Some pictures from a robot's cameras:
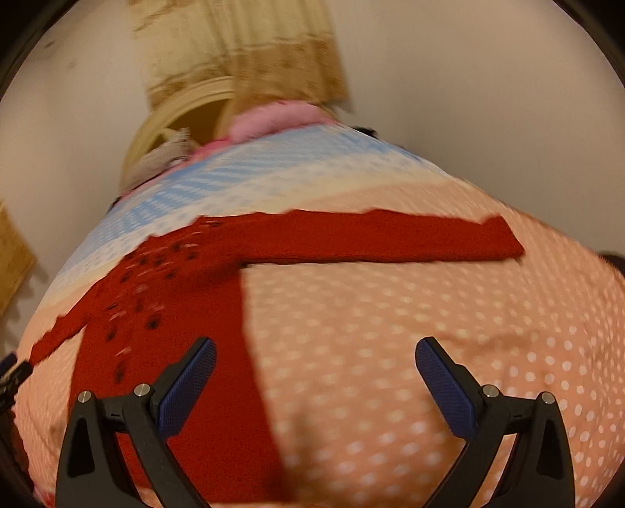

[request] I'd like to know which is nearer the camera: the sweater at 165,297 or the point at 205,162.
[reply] sweater at 165,297
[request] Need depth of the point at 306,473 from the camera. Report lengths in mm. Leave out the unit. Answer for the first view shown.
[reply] 124
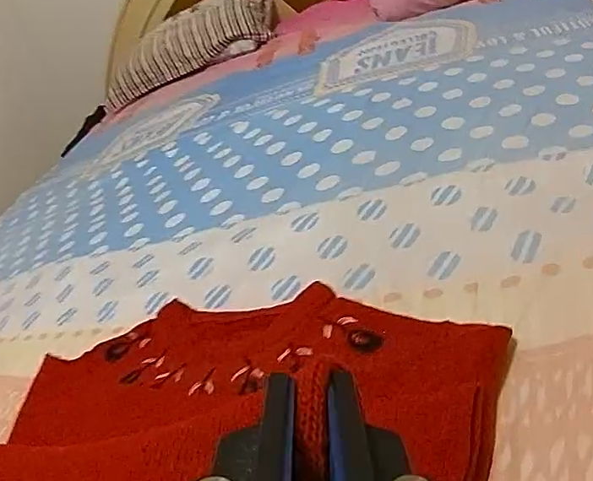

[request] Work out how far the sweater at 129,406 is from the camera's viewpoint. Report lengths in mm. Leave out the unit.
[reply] 383
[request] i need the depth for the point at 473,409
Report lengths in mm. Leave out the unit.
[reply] 261
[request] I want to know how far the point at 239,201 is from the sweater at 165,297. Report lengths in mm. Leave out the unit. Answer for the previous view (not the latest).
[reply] 297
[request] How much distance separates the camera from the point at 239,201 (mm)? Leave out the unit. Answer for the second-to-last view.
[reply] 511
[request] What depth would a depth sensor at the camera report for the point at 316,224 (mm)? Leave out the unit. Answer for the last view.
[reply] 516
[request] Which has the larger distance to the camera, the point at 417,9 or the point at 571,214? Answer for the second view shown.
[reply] point at 417,9
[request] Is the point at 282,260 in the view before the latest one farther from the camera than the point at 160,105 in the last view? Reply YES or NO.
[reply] NO
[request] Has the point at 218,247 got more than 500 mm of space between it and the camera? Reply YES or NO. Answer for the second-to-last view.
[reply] NO
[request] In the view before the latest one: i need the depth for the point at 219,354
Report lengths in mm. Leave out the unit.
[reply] 207
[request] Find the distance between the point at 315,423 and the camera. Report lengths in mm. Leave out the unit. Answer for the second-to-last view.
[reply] 155
